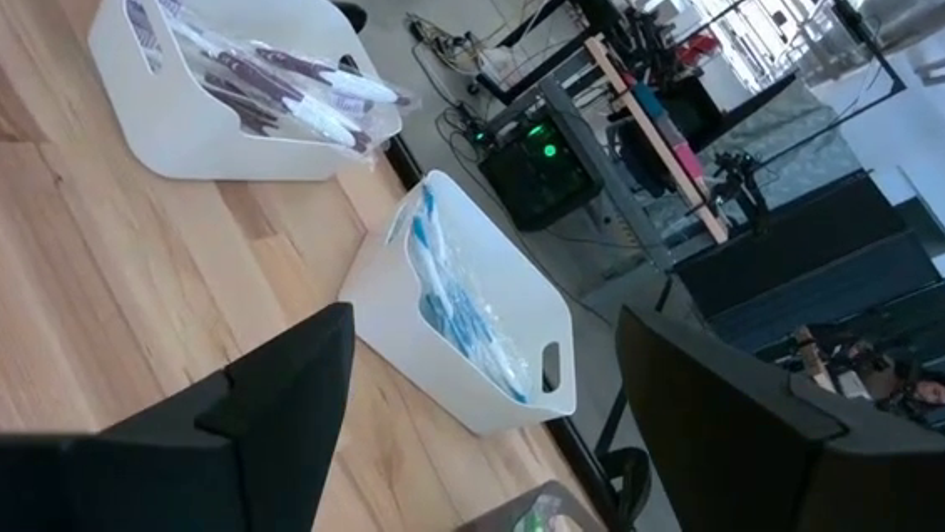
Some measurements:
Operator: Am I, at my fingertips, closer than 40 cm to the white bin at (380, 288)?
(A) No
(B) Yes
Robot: B
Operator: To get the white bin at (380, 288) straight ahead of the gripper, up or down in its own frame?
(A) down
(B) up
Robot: A
